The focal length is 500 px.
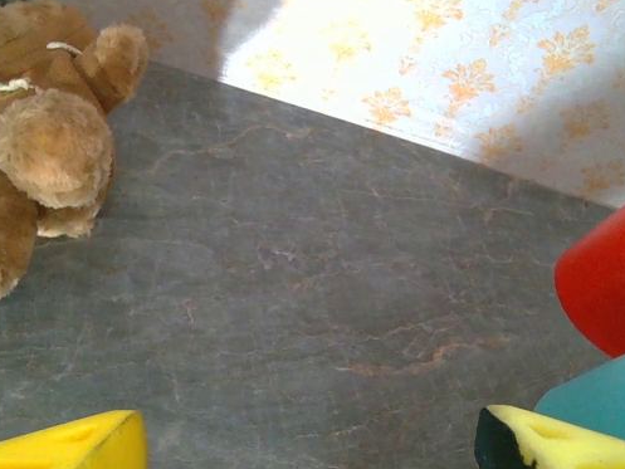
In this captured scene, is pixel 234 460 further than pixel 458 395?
No

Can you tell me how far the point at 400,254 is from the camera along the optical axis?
1.659 ft

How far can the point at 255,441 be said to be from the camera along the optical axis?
36.2 cm

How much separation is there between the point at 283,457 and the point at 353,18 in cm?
42.2

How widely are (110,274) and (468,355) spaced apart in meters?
0.33

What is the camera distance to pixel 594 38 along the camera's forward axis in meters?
0.50

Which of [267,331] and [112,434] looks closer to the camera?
[112,434]

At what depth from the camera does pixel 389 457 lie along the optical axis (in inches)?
15.00

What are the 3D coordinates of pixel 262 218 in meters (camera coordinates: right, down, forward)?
(-0.050, -0.016, 0.487)

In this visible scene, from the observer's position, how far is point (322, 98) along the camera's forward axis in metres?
0.59

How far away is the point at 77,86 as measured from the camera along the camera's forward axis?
386 millimetres

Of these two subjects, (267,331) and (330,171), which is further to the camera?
(330,171)

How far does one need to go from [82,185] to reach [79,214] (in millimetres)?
116

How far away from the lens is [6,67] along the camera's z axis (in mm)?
393

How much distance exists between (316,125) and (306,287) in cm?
22.4

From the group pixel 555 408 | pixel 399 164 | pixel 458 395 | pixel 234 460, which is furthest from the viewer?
pixel 399 164

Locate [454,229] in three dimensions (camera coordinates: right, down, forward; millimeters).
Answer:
(156, -5, 549)

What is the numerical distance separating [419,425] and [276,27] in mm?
420

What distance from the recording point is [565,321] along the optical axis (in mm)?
512

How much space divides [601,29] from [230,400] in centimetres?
48.8

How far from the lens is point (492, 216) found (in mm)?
577

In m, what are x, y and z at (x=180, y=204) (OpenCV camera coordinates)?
(-0.126, -0.029, 0.471)

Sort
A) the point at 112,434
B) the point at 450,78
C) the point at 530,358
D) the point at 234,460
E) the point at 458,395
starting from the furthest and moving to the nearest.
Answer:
1. the point at 450,78
2. the point at 530,358
3. the point at 458,395
4. the point at 234,460
5. the point at 112,434
